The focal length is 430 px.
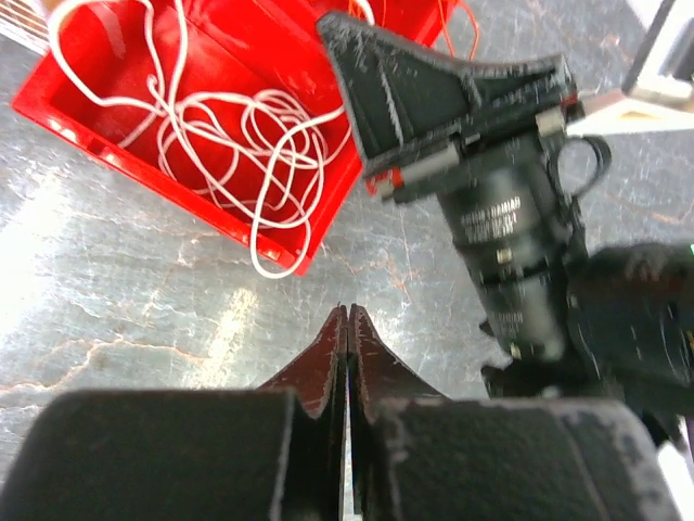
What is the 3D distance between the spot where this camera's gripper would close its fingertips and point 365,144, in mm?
111

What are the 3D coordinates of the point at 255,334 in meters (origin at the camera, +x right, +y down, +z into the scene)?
(-0.075, 0.056, 0.326)

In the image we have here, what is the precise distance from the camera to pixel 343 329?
120 mm

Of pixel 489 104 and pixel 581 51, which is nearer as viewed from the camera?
pixel 489 104

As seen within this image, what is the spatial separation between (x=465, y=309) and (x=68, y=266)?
1.097 ft

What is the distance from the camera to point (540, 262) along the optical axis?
0.679 feet

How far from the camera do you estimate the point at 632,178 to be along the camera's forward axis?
527 millimetres

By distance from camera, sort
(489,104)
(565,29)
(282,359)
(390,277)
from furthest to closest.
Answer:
(565,29) → (390,277) → (282,359) → (489,104)

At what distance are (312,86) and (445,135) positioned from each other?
0.382 ft

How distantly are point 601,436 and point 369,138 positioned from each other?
0.686 ft

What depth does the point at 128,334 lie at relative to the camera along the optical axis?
284 mm

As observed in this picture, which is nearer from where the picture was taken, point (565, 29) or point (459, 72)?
point (459, 72)

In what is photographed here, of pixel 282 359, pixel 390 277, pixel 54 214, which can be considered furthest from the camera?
pixel 390 277

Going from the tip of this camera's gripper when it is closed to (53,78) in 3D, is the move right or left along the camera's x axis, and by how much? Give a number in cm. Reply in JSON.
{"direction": "left", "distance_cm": 13.0}

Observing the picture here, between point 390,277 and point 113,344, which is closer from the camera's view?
point 113,344

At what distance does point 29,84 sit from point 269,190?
0.146 meters

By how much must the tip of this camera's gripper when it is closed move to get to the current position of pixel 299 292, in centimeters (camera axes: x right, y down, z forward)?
(-4.0, 0.5, 18.9)

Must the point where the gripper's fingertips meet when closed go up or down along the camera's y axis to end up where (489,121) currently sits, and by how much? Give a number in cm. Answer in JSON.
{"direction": "up", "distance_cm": 8.2}

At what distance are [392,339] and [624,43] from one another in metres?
0.434

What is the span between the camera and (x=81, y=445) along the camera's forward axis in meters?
0.031

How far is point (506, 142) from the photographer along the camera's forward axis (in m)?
0.182

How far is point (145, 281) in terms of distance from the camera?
0.935 feet

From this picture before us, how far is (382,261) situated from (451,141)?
18.3 centimetres

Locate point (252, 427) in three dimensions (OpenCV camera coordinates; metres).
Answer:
(-0.008, 0.013, 0.032)

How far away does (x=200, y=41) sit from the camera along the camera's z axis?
0.274 metres

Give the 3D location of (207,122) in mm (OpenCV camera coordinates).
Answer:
(-97, -93, 282)

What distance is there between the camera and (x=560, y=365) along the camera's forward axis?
21.9 centimetres
